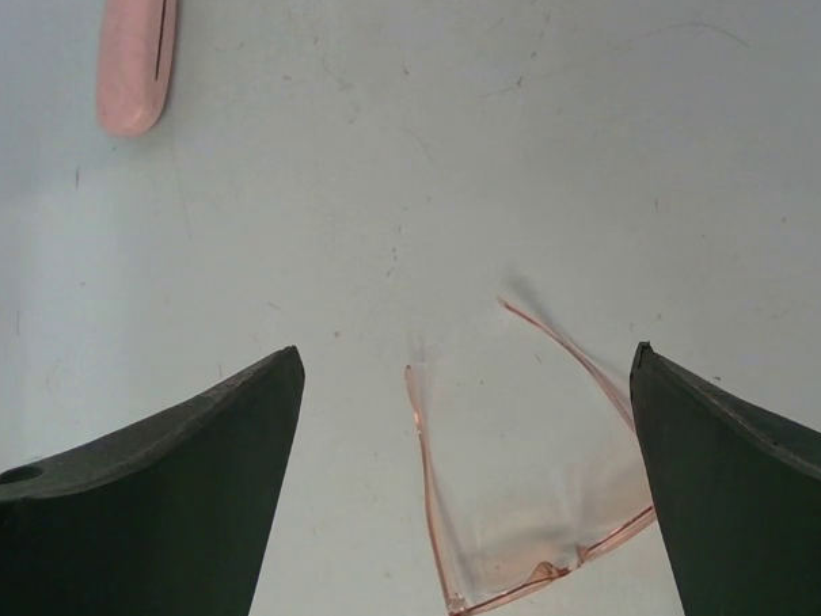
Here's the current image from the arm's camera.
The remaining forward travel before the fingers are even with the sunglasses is 5.1 cm.
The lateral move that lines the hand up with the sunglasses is 3.6 cm to the right.
